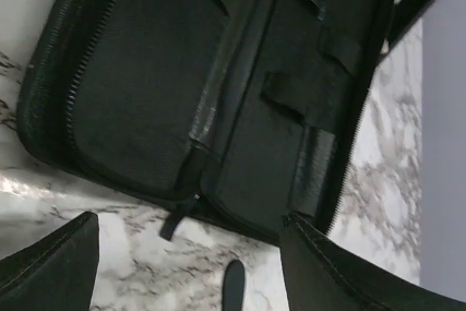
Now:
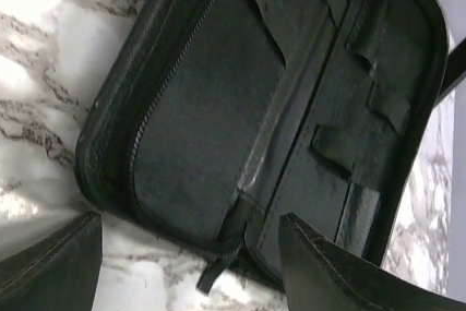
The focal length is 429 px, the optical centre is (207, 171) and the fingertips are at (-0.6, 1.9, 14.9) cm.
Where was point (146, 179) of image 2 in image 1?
[92, 135]
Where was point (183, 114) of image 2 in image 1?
[123, 69]
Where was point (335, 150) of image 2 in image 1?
[287, 95]
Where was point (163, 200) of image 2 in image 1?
[112, 154]
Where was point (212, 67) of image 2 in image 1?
[149, 21]
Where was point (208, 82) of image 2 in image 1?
[147, 37]
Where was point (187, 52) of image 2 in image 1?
[116, 8]
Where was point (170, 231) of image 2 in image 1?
[124, 184]
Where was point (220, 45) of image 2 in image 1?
out of view
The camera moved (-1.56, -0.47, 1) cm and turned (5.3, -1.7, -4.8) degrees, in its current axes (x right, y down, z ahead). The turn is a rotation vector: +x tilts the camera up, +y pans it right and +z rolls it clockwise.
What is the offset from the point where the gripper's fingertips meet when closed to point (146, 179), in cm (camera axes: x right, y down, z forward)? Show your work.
In image 1: (92, 135)
Lens distortion: small
Without the rotation = (92, 135) rotated by (-5.3, 1.7, 4.8) degrees = (108, 166)
Parallax in x = 108 - 146 = -38 px
Pixels from centre = 108 - 207 = -99 px
Depth = (focal length * move right - pixels from centre * move ahead) / parallax = (429 * (-1.56) - (-99) * 1) / (-38) = (-669.24 - (-99)) / (-38) = -570.24 / (-38) = 15.0 cm
Right of the camera = (x - centre x) * depth / focal length = (146 - 207) * 15.0 / 429 = -2.1 cm
Down from the camera = (y - centre y) * depth / focal length = (179 - 171) * 15.0 / 429 = 0.3 cm
From the fingertips = (right, down, depth) - fingertips = (-2.1, 0.3, 15.0) - (-0.6, 1.9, 14.9) = (-1.5, -1.6, 0.1) cm
Between the fingers? maybe
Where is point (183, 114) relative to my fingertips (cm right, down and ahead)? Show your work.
In image 1: (123, 69)
Lens distortion: small
Without the rotation = (123, 69) rotated by (-5.3, 1.7, 4.8) degrees = (144, 105)
Parallax in x = 144 - 183 = -39 px
Pixels from centre = 144 - 207 = -63 px
Depth = (focal length * move right - pixels from centre * move ahead) / parallax = (429 * (-1.56) - (-63) * 1) / (-39) = (-669.24 - (-63)) / (-39) = -606.24 / (-39) = 15.5 cm
Right of the camera = (x - centre x) * depth / focal length = (183 - 207) * 15.5 / 429 = -0.9 cm
Down from the camera = (y - centre y) * depth / focal length = (114 - 171) * 15.5 / 429 = -2.1 cm
From the fingertips = (right, down, depth) - fingertips = (-0.9, -2.1, 15.5) - (-0.6, 1.9, 14.9) = (-0.3, -4.0, 0.6) cm
Between the fingers? no
